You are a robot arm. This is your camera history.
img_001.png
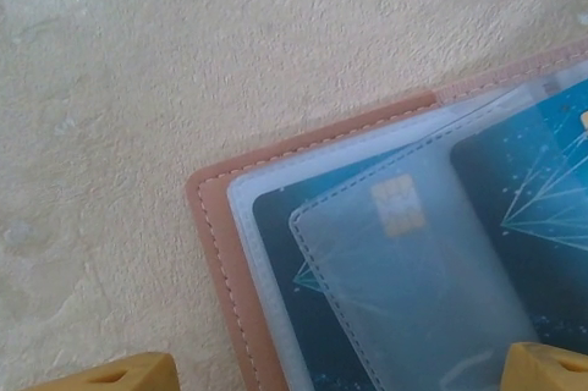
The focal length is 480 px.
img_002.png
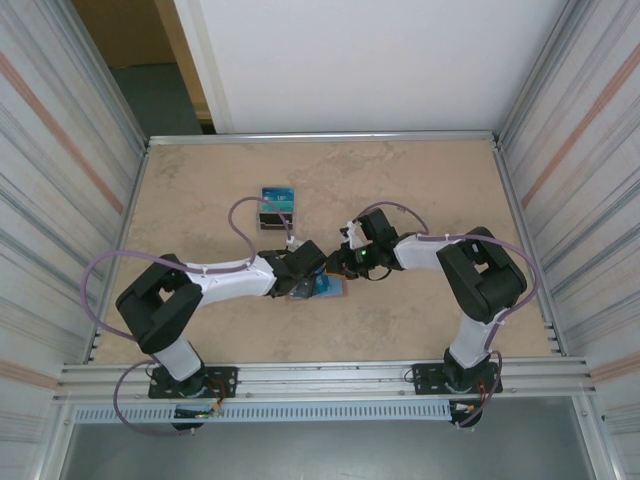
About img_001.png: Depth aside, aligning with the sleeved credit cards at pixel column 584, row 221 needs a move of 0.046 m right and 0.028 m up.
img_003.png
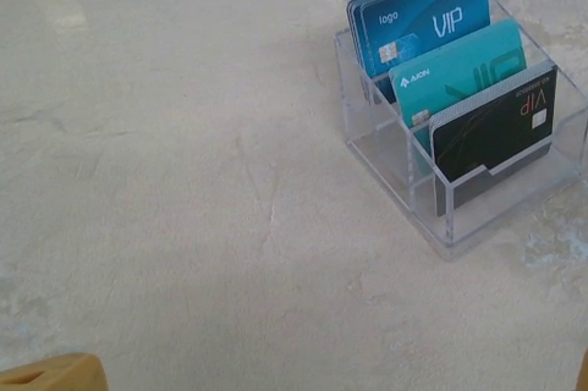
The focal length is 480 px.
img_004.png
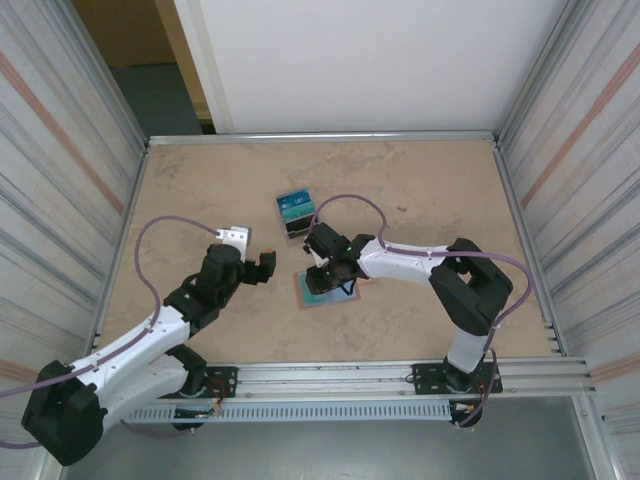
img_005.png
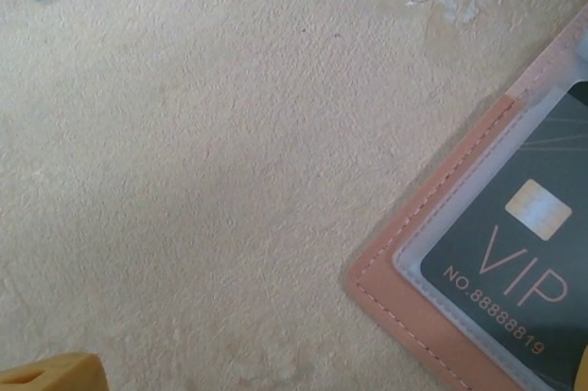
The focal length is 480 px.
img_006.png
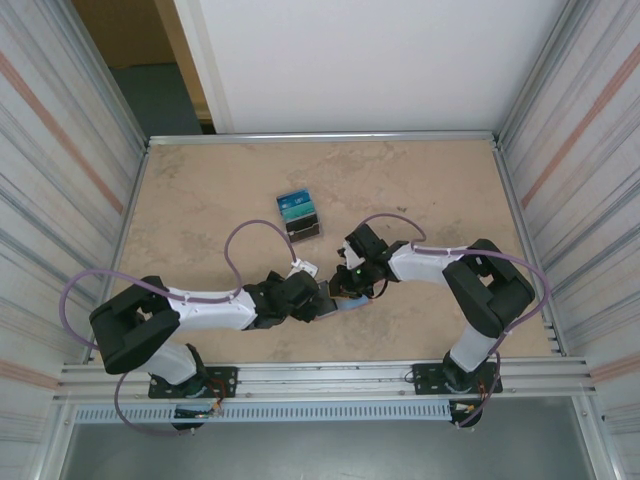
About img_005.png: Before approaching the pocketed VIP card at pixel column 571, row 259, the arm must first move 0.048 m right and 0.017 m up.
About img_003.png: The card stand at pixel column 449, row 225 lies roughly 0.152 m from the fingertips.
